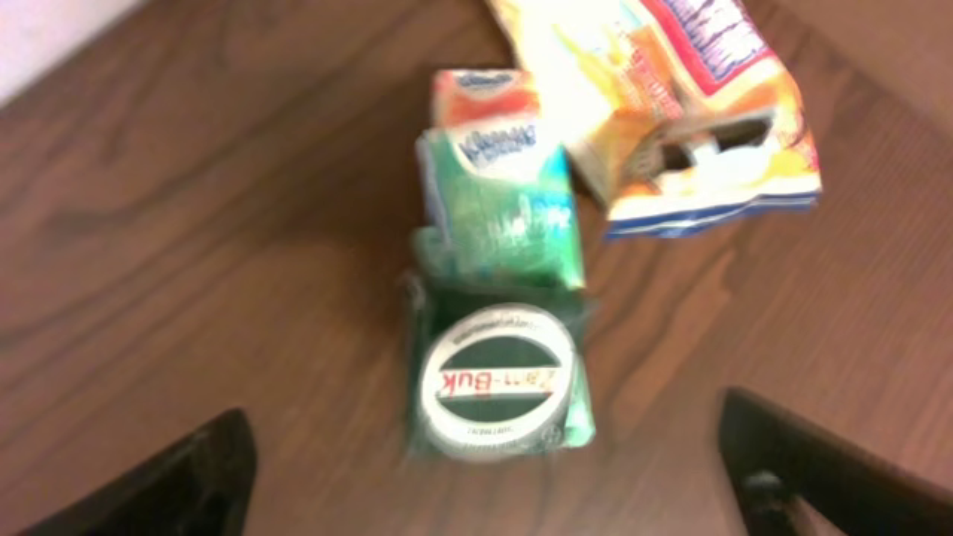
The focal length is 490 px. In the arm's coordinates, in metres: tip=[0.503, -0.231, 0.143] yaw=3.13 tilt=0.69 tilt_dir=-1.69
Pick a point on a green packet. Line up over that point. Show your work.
Green packet: pixel (498, 407)
Spot straight below the gripper: (451, 420)
Offset right in the picture ≈ 0.018 m
Offset up in the picture ≈ 0.004 m
Picture right, in the arm's axes = (cos(yaw), sin(yaw)) = (cos(3.13), sin(3.13)) = (-1.000, 0.012)
Picture up, in the arm's axes = (-sin(yaw), cos(yaw)) = (-0.012, -1.000)
Move = offset right · picture right + offset up · picture up = 0.018 · (-1.000, 0.012) + 0.004 · (-0.012, -1.000) = (-0.018, -0.004) m
Target = tip + move = (0.503, -0.231) + (-0.018, -0.004) = (0.485, -0.235) m
Length of the move = √((-0.018)² + (-0.004)²) = 0.018 m
Lined up to begin with (within 0.02 m)? 0.018 < 0.02, so yes
